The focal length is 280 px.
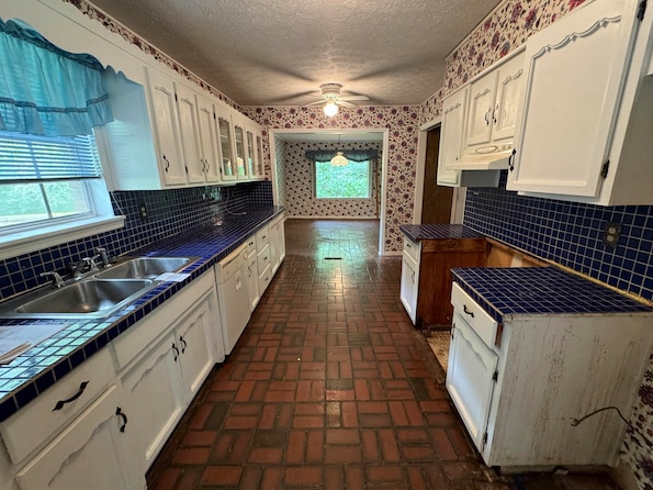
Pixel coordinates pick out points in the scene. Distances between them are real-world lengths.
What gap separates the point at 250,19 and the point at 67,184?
5.29 ft

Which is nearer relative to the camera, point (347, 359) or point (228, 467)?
point (228, 467)

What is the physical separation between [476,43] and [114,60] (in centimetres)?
248

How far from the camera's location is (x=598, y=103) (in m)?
1.02

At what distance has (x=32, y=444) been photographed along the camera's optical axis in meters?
0.78

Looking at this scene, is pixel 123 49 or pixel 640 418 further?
pixel 123 49

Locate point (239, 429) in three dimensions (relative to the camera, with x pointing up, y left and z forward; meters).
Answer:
(-1.08, 0.51, 1.63)

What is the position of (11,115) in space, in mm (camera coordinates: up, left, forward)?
(540, 1321, 1213)

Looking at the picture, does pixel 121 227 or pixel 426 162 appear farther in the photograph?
pixel 426 162

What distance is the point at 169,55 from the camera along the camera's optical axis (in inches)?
105

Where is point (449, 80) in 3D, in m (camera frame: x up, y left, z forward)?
(1.62, -1.22, 2.77)

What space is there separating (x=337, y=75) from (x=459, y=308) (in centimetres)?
278

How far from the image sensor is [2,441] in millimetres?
725

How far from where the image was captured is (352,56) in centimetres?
264

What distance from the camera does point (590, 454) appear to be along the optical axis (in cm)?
129

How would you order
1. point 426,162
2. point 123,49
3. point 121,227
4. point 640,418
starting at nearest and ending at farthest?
1. point 640,418
2. point 123,49
3. point 121,227
4. point 426,162

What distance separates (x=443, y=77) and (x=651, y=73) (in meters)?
2.65

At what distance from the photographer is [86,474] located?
972 millimetres

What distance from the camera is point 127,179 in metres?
1.89

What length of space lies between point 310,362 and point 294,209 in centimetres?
698

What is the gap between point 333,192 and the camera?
8729 mm

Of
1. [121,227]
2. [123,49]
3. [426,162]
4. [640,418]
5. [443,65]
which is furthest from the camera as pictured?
[426,162]

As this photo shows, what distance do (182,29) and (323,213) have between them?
6808 mm
